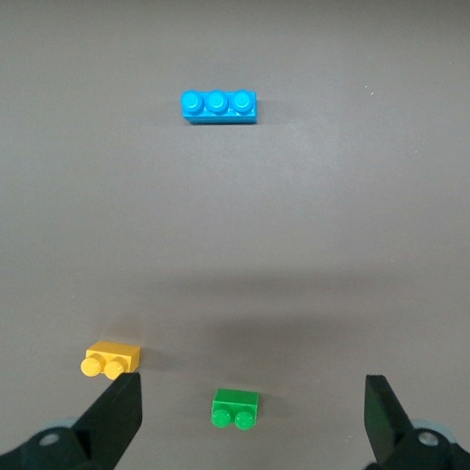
What's the forward offset of the yellow block at (114, 357) from the fingertips along the tool axis? -> 0.346 meters
how far left-right is the yellow block at (114, 357) relative to the hand -> 0.218 meters to the left
